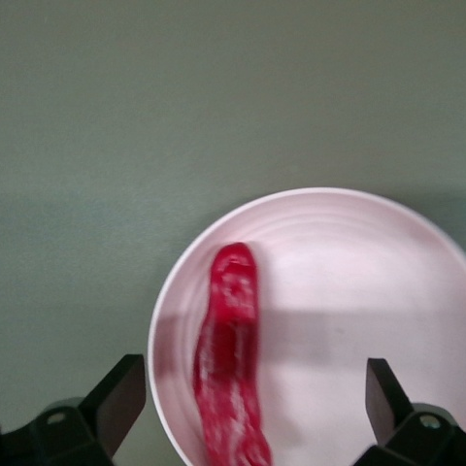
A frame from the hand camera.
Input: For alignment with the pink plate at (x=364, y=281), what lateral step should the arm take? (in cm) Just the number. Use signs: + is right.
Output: 6.2
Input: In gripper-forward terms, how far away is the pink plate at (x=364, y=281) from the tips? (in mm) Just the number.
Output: 68
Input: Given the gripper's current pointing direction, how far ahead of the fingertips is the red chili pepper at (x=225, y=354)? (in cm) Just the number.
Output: 4.3
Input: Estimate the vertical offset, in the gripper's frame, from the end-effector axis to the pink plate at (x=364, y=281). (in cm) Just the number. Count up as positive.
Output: 3.0
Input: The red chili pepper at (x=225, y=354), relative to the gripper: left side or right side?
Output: left
